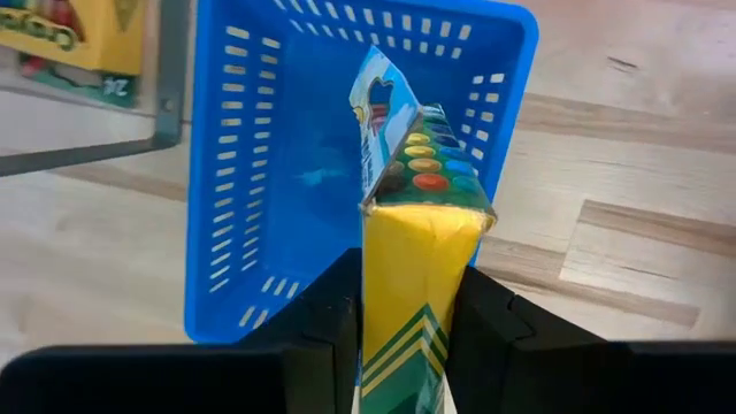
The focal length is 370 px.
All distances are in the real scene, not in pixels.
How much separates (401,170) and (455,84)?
11.2cm

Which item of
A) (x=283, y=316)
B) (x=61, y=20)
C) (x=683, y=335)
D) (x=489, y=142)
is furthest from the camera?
(x=683, y=335)

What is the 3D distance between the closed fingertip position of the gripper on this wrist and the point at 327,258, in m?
0.103

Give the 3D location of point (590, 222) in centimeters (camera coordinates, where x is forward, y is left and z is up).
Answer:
(18.5, -11.1, -0.7)

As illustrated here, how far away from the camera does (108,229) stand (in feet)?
0.749

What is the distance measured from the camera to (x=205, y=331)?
0.544ft

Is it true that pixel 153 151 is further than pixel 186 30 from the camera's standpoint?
Yes

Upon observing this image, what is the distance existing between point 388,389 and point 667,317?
185 millimetres

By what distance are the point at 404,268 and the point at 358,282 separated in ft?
0.050

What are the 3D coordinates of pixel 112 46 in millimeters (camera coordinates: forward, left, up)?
(174, 119, 76)

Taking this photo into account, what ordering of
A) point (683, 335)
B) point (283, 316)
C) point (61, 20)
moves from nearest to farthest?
point (283, 316) < point (61, 20) < point (683, 335)

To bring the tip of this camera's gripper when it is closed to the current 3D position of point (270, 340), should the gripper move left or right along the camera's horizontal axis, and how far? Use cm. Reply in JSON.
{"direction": "left", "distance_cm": 2.6}

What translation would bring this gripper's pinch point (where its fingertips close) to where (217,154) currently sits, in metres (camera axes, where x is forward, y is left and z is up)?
(0.043, 0.071, 0.040)

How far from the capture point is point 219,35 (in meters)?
0.136

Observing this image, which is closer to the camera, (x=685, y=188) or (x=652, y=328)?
(x=685, y=188)

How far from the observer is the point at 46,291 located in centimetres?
24.9

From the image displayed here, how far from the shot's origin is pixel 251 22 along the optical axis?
150 millimetres

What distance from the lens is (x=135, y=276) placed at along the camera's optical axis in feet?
0.771

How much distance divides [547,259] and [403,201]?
0.503ft

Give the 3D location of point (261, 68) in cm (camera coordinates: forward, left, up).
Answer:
(16.6, 4.6, 6.2)

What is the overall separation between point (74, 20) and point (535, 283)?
255 millimetres

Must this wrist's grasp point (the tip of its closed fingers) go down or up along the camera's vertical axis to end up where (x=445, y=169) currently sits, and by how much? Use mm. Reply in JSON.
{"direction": "up", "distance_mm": 27}

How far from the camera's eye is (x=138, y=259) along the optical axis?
23.1cm

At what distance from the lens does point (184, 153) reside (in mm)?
207

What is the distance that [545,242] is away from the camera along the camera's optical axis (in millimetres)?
190

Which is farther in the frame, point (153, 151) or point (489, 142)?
point (153, 151)

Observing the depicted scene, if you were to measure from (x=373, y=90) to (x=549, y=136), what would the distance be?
0.347 ft
